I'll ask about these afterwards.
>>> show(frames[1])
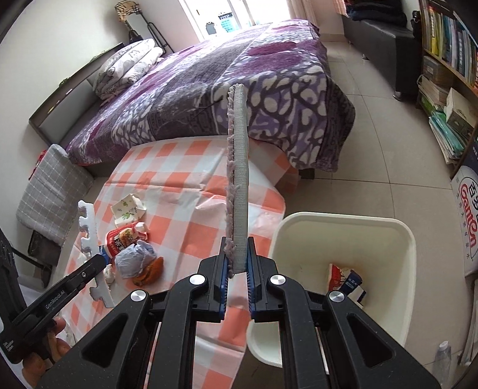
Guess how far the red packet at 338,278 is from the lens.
Around 36.7 cm.
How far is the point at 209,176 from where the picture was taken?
The depth is 37.8 cm.
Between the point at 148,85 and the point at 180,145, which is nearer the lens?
Looks like the point at 180,145.
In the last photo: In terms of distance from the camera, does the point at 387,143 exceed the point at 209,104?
Yes.
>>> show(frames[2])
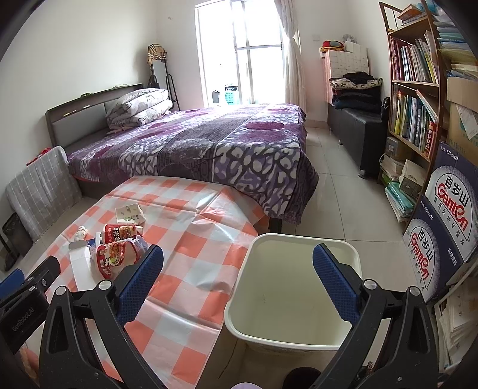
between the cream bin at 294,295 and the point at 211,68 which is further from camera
The point at 211,68 sits farther back.
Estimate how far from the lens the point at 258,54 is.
200.2 cm from the camera.
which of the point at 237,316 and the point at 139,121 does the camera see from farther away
The point at 139,121 is farther.
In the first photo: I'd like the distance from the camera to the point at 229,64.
Depth: 52.7 cm.
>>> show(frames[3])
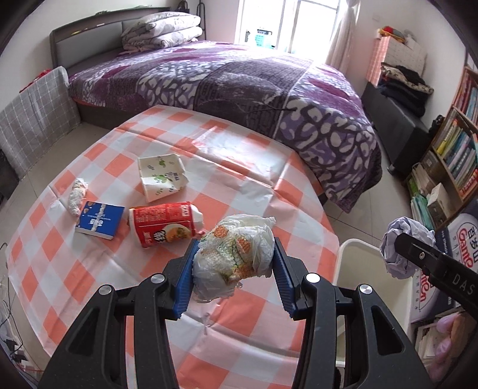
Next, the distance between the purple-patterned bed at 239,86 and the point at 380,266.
55.6 cm
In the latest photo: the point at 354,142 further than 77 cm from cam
No.
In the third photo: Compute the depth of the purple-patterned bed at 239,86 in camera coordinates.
The depth is 44.0 cm.
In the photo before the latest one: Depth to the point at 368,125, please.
Around 81.8 cm.
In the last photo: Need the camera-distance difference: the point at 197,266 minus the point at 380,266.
Roughly -17.8 cm.
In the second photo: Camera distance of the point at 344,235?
Roughly 67.0 cm from the viewpoint.
